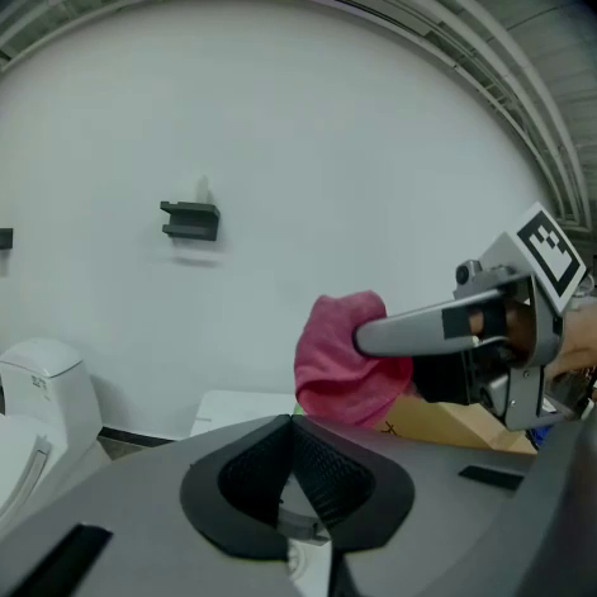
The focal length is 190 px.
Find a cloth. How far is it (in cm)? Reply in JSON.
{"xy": [346, 385], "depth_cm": 13.4}
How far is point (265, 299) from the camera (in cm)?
67.1
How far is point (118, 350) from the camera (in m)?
0.611
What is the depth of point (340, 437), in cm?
7.7
